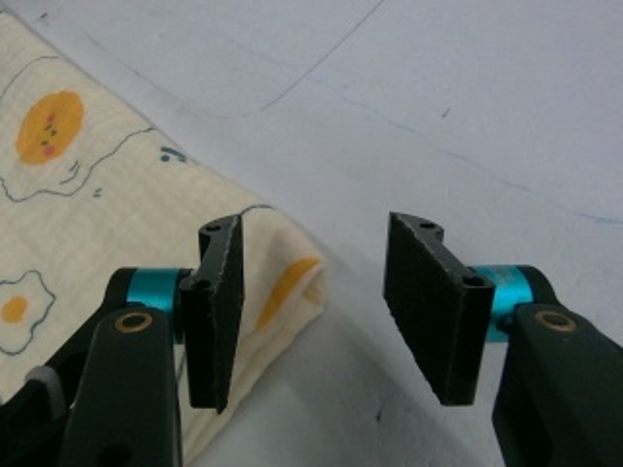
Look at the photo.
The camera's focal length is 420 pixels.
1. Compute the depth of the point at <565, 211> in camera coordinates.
126 millimetres
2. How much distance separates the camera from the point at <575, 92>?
141 millimetres
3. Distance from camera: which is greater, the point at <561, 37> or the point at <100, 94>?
the point at <100, 94>
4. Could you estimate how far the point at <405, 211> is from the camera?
131 millimetres
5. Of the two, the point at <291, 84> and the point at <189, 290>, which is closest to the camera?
the point at <189, 290>
